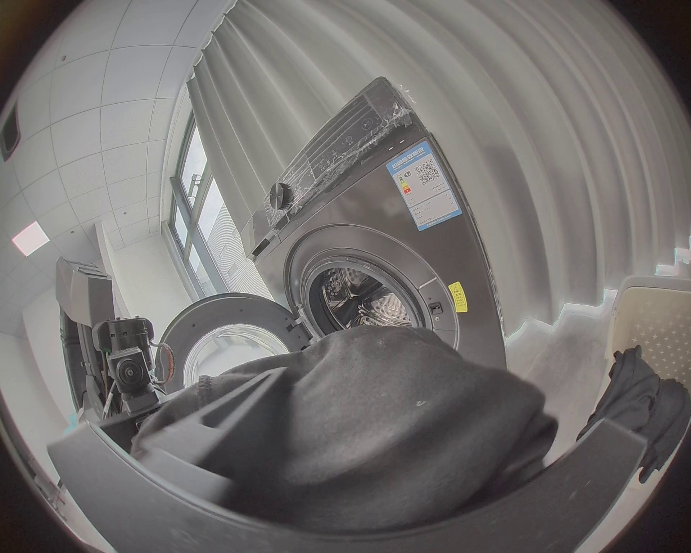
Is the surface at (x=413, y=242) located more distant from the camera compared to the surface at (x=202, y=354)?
no
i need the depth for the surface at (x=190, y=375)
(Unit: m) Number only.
0.345
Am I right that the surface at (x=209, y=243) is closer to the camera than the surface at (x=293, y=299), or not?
no
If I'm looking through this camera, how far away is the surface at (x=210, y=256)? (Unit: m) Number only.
2.266
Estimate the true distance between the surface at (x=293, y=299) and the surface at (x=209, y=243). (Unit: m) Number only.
2.460
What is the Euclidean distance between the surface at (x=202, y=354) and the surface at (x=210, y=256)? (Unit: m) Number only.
2.487
